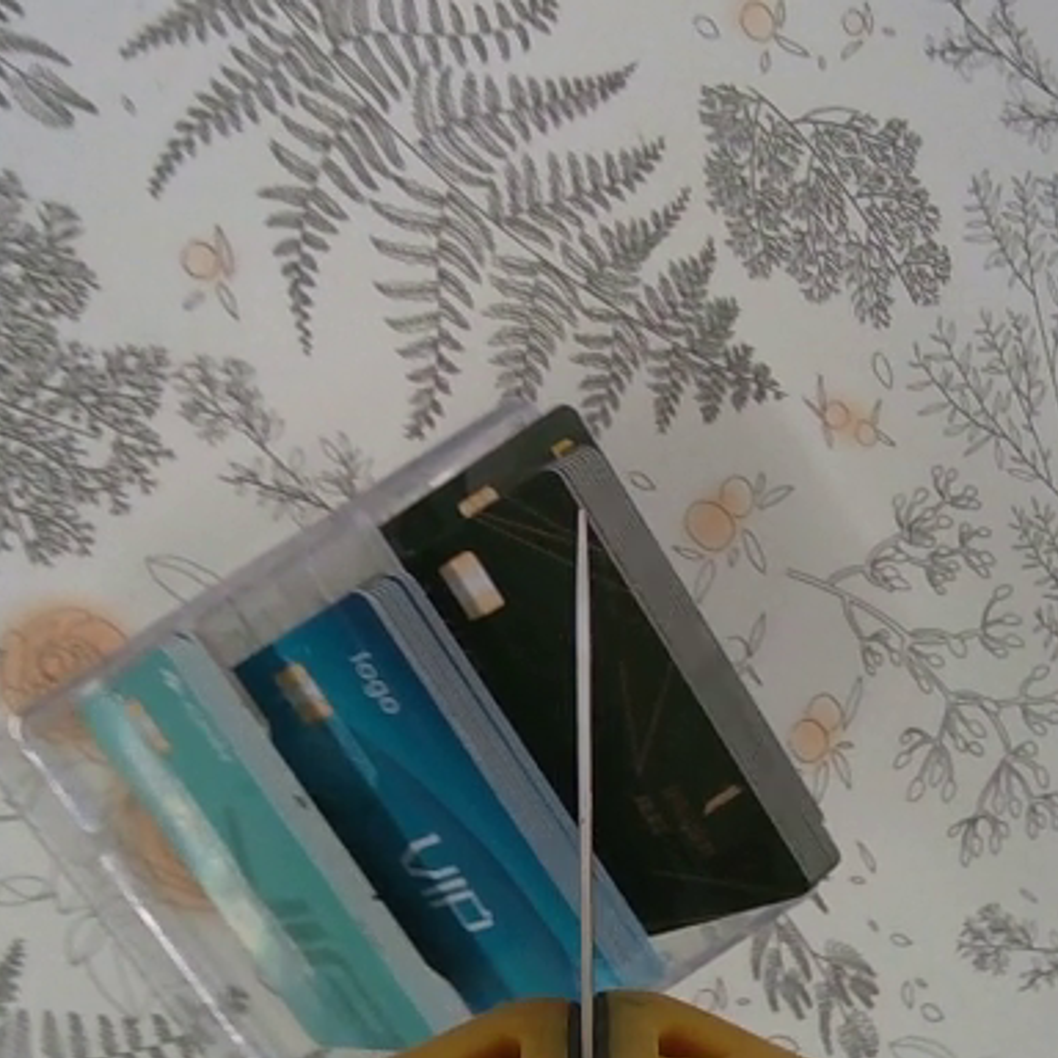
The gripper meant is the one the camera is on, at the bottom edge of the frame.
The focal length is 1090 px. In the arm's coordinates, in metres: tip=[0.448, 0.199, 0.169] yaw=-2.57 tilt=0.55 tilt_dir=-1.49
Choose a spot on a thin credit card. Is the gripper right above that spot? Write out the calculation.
Thin credit card: at (411, 805)
Going straight down, the gripper lands at: (428, 860)
Gap right in the picture ~ -0.003 m
Gap up in the picture ~ 0.009 m
Picture right, in the arm's axes = (cos(yaw), sin(yaw)) = (cos(-2.57), sin(-2.57)) = (-0.841, -0.541)
Picture up, in the arm's axes = (-sin(yaw), cos(yaw)) = (0.541, -0.841)
Move = gap right * picture right + gap up * picture up = -0.003 * (-0.841, -0.541) + 0.009 * (0.541, -0.841) = (0.007, -0.006) m
Target = tip + move = (0.448, 0.199) + (0.007, -0.006) = (0.455, 0.193) m
Distance to move = sqrt(0.007**2 + (-0.006)**2) = 0.009 m
Lined up (within 0.02 m)? 0.009 < 0.02, so yes
